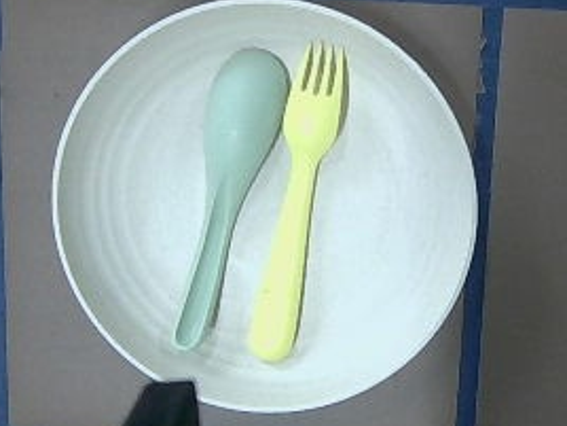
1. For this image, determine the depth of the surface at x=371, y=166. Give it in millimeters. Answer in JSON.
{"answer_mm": 481}
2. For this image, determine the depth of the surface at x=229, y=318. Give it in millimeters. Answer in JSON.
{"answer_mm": 509}
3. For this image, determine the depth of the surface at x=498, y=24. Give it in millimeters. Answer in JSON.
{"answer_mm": 457}
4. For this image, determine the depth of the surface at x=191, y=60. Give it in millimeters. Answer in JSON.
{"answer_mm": 477}
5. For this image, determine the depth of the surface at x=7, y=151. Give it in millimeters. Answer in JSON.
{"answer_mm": 507}
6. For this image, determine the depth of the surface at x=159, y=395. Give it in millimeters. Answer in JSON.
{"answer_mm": 143}
